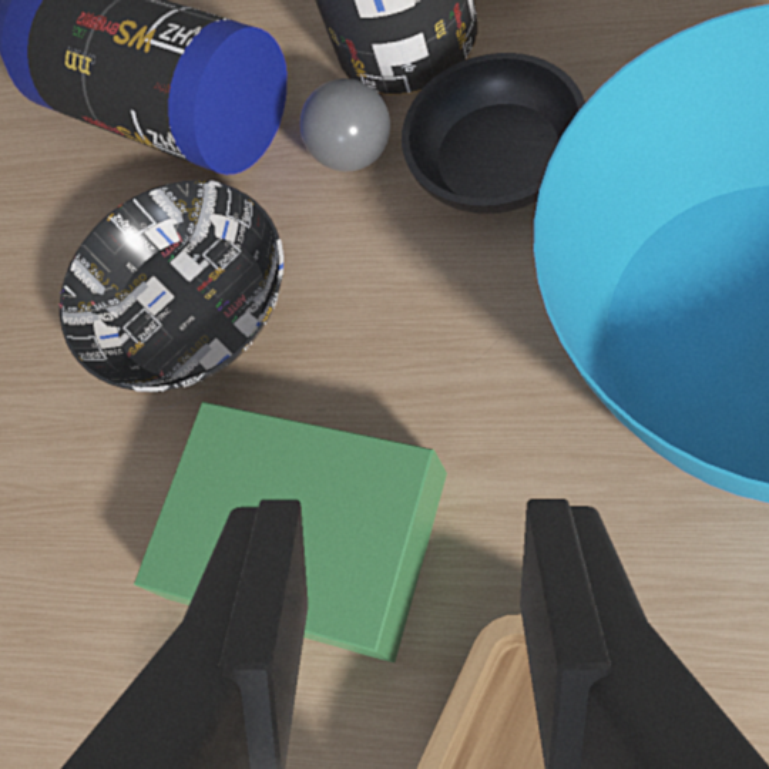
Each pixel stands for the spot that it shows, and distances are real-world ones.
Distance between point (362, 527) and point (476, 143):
19.7 centimeters
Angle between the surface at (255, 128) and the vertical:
0 degrees
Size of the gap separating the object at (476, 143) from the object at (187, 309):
6.5 centimeters
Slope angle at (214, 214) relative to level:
52 degrees
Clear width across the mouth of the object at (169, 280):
10.5 centimeters
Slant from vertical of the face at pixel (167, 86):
54 degrees
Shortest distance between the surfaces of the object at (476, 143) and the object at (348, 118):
0.9 centimeters
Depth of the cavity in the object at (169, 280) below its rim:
2.2 centimeters
